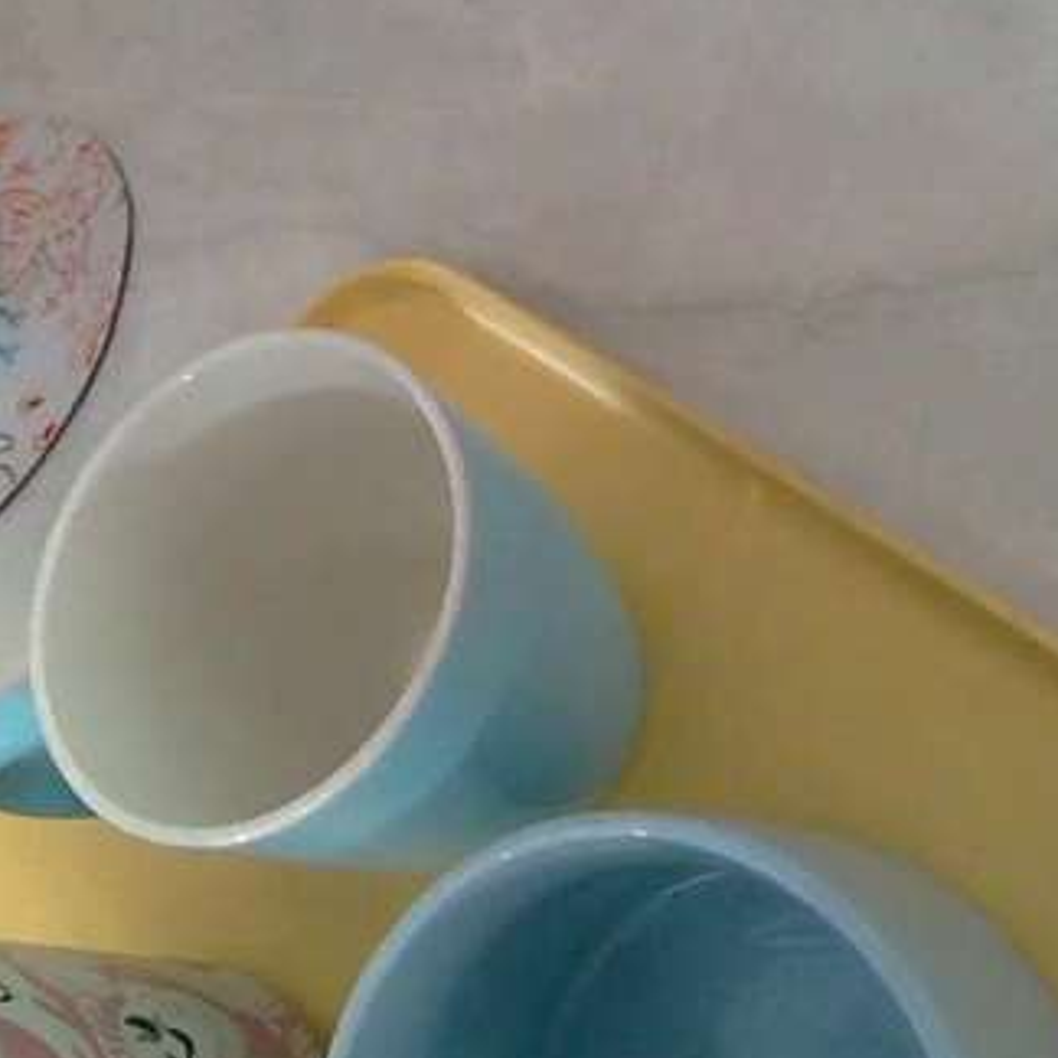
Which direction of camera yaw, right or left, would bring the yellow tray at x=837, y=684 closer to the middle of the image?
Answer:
right
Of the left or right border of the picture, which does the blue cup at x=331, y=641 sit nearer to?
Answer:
left
